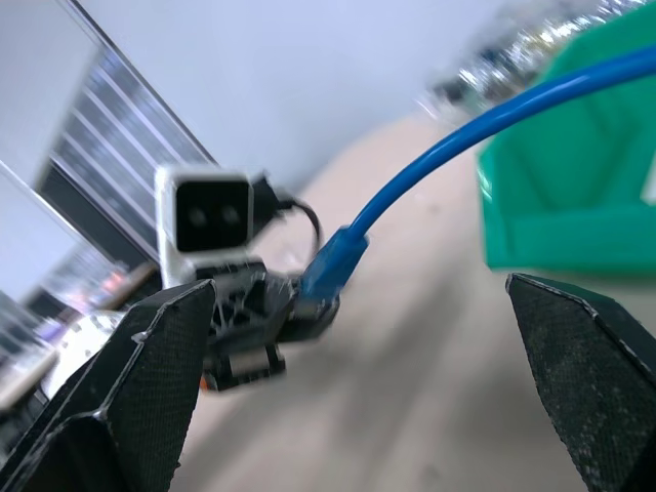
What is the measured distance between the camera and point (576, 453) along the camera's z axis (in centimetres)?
7.4

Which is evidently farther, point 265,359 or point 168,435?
point 265,359

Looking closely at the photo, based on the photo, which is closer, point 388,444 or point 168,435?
point 168,435

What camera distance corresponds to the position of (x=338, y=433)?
0.737 ft

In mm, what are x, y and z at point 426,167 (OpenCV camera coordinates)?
(29, -22, 112)

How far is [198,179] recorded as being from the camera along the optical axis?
21.0 cm

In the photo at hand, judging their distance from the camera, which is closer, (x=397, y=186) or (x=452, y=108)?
(x=397, y=186)

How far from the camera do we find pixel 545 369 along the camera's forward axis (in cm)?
8.4

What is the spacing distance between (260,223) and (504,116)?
166 mm

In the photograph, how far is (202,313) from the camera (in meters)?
0.091

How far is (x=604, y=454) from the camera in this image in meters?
0.066

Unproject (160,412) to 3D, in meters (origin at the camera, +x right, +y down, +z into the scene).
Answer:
(-0.028, 0.029, 0.069)

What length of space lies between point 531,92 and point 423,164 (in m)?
0.031

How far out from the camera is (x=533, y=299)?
8.9 cm

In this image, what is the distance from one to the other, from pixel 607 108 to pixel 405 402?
235 mm

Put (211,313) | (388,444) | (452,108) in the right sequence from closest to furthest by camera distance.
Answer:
(211,313), (388,444), (452,108)

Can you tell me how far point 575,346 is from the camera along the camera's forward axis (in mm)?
74

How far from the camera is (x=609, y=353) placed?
0.065 m

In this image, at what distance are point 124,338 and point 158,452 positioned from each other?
2.0 cm

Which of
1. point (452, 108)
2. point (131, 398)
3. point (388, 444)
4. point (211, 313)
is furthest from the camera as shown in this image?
point (452, 108)

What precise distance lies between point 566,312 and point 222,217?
0.583ft

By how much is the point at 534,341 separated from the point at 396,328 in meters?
0.180

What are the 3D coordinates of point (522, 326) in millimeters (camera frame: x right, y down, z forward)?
(47, 19, 95)
